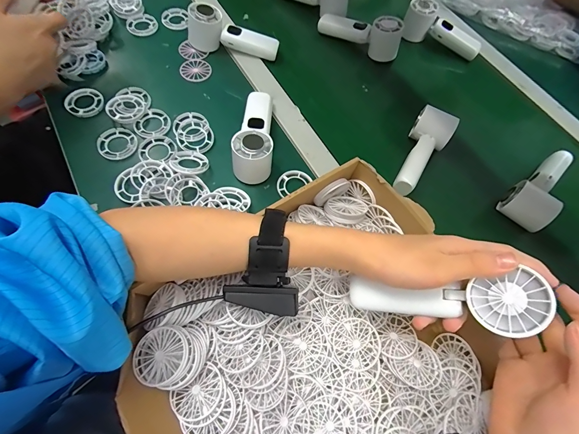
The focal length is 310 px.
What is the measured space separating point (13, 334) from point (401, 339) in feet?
1.10

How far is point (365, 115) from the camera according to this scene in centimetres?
75.4

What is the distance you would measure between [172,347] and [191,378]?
0.110 feet

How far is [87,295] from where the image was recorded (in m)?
0.20

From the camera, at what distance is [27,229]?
189mm

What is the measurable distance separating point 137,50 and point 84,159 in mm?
211

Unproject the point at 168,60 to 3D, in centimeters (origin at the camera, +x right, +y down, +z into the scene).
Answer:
(-20.7, -26.9, 53.5)

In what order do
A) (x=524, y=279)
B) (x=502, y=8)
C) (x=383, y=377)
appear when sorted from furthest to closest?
1. (x=502, y=8)
2. (x=383, y=377)
3. (x=524, y=279)

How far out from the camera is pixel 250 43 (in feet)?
1.77

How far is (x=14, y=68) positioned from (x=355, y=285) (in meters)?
0.48

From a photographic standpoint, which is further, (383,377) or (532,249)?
(532,249)

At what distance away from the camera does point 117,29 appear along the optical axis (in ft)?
1.80

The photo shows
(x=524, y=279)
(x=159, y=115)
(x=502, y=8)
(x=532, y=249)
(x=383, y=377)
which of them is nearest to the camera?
(x=524, y=279)

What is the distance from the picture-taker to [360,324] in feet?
1.11

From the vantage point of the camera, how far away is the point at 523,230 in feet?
1.49

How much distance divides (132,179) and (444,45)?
622 millimetres

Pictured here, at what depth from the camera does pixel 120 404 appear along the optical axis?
26.3 centimetres

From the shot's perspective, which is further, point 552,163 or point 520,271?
point 552,163

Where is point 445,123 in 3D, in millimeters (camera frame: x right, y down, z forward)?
(234, -140, 468)

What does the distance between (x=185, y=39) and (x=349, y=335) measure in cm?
56.1

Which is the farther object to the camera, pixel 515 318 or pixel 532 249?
pixel 532 249

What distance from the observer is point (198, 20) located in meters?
0.51

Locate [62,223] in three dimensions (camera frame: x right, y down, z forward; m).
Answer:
(-0.156, 0.005, 0.213)
